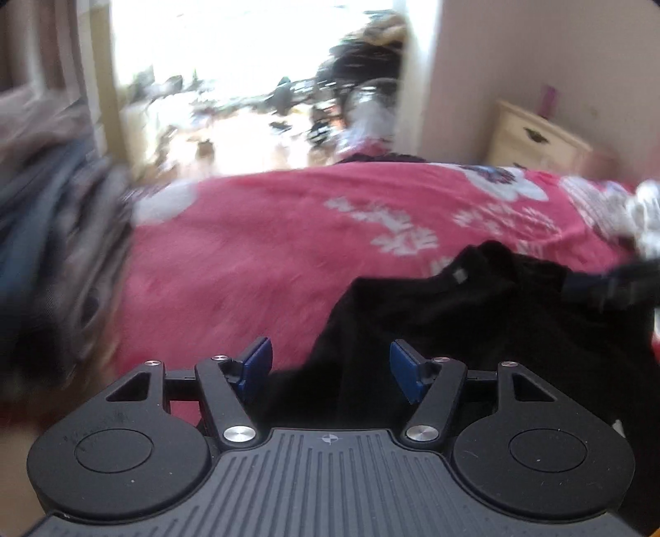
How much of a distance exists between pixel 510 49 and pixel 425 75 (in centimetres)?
51.7

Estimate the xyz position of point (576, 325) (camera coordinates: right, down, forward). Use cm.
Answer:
(23.8, 5.0, 23.1)

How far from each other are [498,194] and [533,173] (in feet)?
0.747

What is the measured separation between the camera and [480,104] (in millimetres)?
1311

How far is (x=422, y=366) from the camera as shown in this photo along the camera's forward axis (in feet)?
0.342

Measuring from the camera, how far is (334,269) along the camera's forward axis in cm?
26.5

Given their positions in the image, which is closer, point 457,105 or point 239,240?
point 239,240

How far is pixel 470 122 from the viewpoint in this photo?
138.7 cm

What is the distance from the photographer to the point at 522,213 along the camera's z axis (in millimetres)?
382

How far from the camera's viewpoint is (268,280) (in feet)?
0.819

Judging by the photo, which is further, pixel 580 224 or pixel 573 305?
pixel 580 224

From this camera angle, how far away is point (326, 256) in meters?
0.276

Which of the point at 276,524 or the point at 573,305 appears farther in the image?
the point at 573,305

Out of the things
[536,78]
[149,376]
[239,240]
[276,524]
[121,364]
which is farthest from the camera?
[536,78]

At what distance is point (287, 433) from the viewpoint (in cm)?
6.3

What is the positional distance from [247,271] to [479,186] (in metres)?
0.369

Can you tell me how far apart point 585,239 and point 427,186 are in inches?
10.44

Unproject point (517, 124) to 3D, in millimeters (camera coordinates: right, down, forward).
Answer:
(894, -724, 1179)

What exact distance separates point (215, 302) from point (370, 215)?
18.7 cm

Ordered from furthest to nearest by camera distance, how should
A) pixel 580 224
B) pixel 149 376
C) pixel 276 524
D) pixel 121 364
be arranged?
pixel 580 224 > pixel 121 364 > pixel 149 376 > pixel 276 524

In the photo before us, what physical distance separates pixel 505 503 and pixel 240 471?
5.0 cm

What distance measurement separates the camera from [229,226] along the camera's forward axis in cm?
29.8

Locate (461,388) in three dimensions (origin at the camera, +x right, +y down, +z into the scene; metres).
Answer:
(0.038, 0.033, 0.081)
